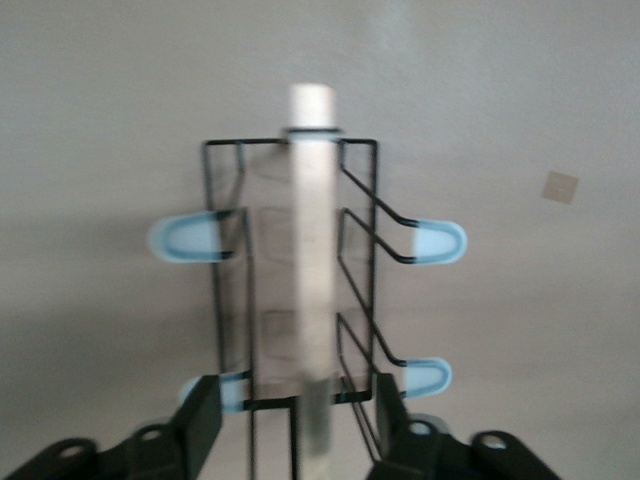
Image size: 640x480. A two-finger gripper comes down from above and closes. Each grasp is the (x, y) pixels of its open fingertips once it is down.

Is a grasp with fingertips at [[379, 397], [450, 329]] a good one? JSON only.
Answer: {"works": true}

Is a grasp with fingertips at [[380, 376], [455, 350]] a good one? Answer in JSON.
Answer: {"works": true}

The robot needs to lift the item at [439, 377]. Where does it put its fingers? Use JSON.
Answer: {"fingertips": [[389, 381], [445, 346]]}

